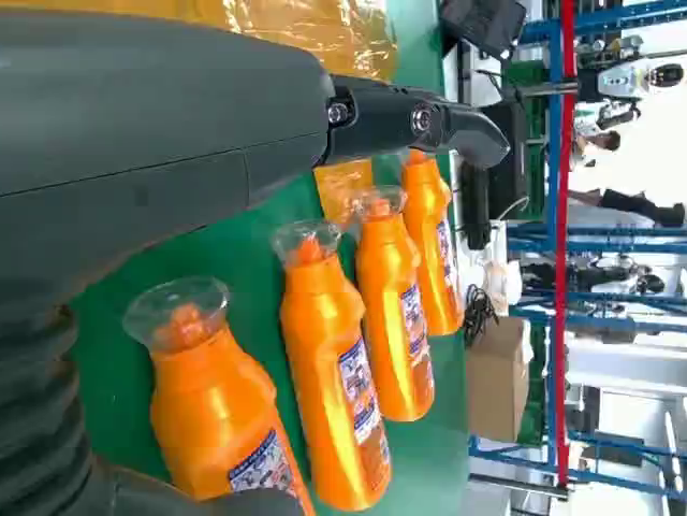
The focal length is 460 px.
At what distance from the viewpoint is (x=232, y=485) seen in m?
0.308

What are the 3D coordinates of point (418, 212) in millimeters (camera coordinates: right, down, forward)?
(103, -63, 627)

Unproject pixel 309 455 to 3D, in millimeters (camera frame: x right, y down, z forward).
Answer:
(-32, 194, 455)

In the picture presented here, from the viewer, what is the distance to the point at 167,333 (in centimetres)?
28.4

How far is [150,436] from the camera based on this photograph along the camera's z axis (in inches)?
12.31

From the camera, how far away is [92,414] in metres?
0.278

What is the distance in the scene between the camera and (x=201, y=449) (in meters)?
0.295

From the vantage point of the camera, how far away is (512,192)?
976 millimetres

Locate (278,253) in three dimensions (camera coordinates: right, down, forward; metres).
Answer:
(-0.056, -0.004, 0.413)

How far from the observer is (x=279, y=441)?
0.346 m

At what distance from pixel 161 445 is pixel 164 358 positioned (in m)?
0.061

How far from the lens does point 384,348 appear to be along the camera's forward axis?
53.6 cm

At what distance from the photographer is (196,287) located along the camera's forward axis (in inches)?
12.06
